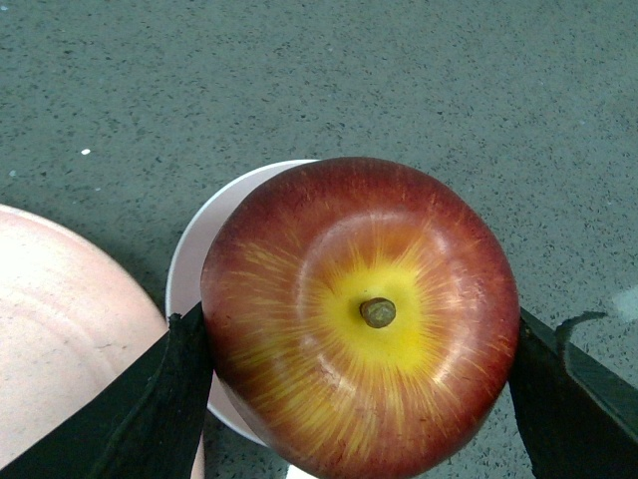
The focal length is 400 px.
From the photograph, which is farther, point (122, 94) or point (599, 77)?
point (599, 77)

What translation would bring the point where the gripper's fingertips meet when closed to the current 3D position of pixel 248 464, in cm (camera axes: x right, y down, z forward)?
(-4.1, 7.7, 7.0)

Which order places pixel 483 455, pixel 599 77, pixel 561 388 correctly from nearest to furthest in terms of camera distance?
pixel 561 388
pixel 483 455
pixel 599 77

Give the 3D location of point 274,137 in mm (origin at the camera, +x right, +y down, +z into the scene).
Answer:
(-25, -63, 232)

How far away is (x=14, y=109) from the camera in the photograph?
0.679 ft

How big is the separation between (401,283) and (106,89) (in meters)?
0.217

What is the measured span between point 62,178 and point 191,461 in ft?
0.564

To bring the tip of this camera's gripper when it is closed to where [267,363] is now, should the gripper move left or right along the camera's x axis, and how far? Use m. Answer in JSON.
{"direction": "left", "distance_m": 0.020}

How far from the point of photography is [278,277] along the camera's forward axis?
80mm

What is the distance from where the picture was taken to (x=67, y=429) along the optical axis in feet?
0.198

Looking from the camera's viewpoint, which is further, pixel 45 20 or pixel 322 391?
pixel 45 20

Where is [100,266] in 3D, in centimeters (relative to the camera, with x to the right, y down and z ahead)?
(-8.9, 0.9, 16.1)

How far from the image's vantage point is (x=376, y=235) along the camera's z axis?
0.271 ft

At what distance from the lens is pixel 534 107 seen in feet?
0.922

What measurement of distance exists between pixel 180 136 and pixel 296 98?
0.242 ft

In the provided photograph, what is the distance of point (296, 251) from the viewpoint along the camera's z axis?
80mm

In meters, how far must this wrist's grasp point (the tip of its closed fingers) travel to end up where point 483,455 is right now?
0.143

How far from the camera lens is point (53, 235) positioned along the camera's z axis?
16.0 centimetres

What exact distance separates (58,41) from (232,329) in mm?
238

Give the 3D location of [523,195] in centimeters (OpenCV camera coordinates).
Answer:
(13.1, -3.2, 25.1)

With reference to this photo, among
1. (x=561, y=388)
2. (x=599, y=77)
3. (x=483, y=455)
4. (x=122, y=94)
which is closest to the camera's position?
(x=561, y=388)

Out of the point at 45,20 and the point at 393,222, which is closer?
the point at 393,222

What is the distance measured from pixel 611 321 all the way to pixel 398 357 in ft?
0.721

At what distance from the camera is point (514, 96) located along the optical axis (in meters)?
0.281

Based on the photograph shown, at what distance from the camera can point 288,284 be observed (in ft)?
0.260

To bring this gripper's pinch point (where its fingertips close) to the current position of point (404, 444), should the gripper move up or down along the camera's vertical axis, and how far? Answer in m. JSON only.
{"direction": "down", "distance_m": 0.020}

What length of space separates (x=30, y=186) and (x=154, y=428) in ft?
0.593
